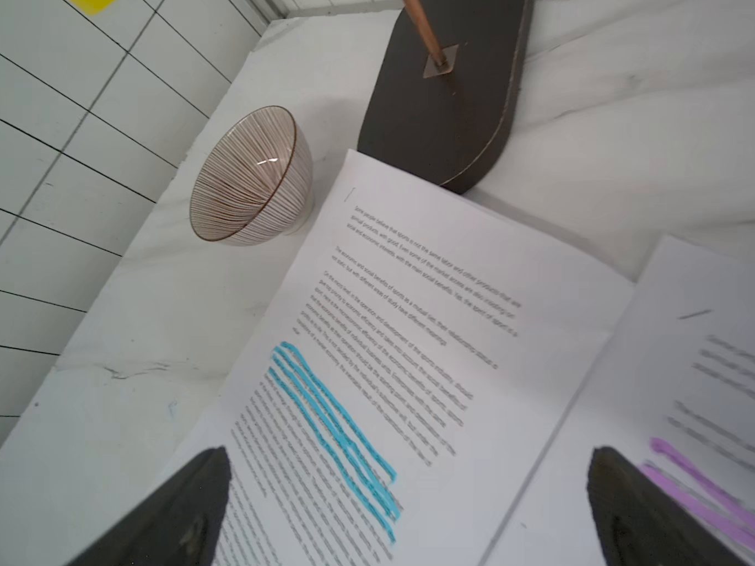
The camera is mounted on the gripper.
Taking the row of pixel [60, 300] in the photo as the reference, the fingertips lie below it.
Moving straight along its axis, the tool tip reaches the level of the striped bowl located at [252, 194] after 26cm.
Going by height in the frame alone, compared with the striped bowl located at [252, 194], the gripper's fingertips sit lower.
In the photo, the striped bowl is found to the left of the gripper.
